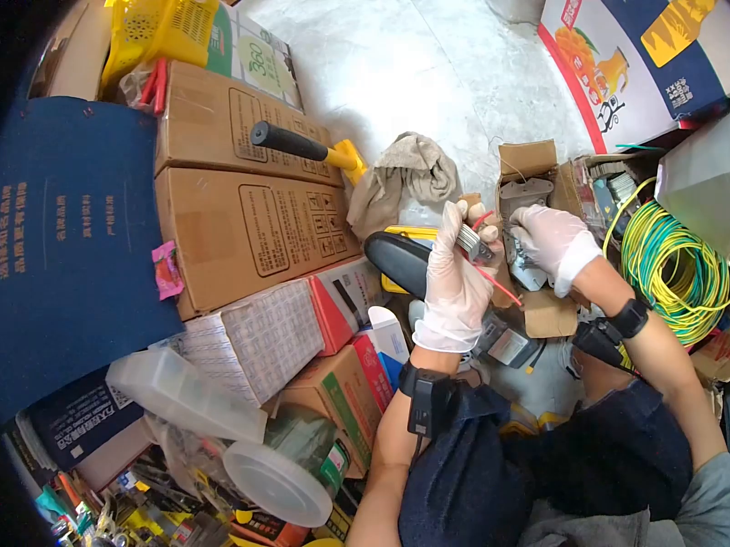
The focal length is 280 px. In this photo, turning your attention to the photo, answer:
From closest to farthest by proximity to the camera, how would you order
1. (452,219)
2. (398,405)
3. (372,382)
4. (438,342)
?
(452,219), (438,342), (398,405), (372,382)

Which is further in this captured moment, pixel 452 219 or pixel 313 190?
pixel 313 190

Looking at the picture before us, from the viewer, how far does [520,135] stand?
43.5cm

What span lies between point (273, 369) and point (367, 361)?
0.526 feet

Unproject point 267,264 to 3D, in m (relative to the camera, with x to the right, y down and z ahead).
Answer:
(-0.118, -0.012, 0.323)

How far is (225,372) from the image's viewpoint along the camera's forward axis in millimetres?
222

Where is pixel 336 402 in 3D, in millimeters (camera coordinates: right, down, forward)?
(-34, 138, 279)

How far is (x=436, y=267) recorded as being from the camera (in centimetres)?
25.5

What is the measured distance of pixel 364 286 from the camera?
1.447 feet

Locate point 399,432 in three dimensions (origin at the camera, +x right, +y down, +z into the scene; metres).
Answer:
(0.036, 0.186, 0.289)

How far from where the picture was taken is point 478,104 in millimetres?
452

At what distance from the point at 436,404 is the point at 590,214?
422mm

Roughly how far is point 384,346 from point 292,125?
388 millimetres

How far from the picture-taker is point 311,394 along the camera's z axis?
263 millimetres

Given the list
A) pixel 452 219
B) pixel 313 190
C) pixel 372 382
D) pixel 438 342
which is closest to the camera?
pixel 452 219

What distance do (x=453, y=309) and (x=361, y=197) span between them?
323 mm

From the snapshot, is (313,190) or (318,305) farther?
(313,190)

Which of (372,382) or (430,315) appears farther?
(372,382)

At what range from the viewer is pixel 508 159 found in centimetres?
31.6

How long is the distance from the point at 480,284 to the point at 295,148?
0.943ft

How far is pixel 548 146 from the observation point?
28.0cm

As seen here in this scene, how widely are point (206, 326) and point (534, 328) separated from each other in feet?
1.36

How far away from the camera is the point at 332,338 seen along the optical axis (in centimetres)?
33.6
